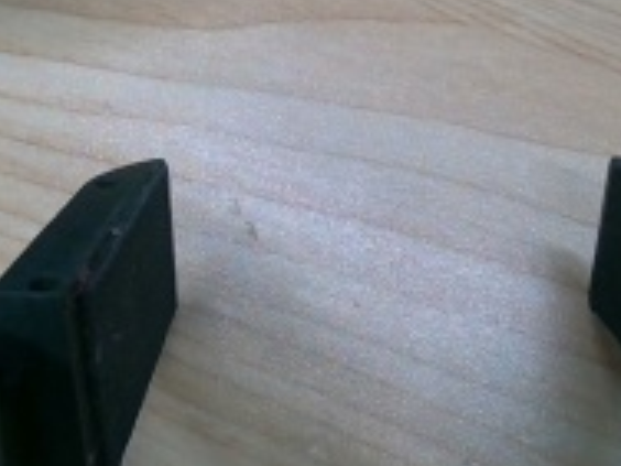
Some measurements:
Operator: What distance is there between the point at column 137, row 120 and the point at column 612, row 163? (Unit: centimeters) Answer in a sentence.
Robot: The point at column 612, row 163 lies at a distance from the point at column 137, row 120 of about 7.6 cm.
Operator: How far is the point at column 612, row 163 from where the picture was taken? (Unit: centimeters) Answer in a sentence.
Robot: Along the camera's viewing axis, the point at column 612, row 163 is 8.7 cm out.
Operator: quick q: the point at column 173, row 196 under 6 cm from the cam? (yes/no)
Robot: No
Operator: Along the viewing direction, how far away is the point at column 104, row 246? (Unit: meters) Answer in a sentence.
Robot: In this image, the depth of the point at column 104, row 246 is roughly 0.072 m.
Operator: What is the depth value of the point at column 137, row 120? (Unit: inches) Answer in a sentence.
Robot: The point at column 137, row 120 sits 4.8 in from the camera.
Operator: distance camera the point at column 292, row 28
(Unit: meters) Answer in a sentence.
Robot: The point at column 292, row 28 is at a depth of 0.129 m.
